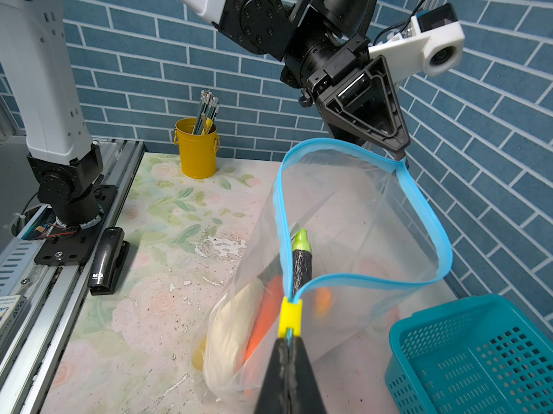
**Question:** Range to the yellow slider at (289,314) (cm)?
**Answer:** Depth: 9.3 centimeters.

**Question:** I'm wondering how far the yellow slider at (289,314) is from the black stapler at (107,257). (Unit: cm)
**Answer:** It comes to 40.5 centimeters.

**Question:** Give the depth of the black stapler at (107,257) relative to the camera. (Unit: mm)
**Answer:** Approximately 386 millimeters.

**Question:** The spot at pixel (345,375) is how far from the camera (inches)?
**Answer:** 13.7 inches or so.

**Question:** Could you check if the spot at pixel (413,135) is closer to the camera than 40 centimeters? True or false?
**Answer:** False

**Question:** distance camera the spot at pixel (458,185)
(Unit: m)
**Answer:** About 0.531 meters from the camera.

